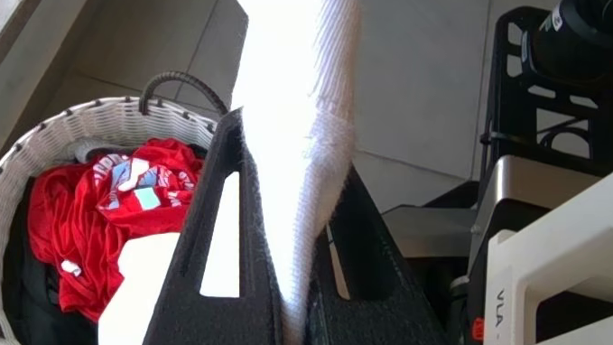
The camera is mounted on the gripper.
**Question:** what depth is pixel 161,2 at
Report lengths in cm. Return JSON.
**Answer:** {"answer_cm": 124.4}

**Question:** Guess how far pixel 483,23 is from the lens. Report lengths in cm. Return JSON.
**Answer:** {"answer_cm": 137.5}

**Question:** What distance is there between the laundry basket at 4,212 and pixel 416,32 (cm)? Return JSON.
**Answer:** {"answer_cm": 95.2}

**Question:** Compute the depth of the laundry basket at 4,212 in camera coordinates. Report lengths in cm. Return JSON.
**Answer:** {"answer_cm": 69.4}

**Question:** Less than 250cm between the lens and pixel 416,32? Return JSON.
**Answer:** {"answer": true}

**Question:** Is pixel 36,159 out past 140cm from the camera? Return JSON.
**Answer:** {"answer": false}

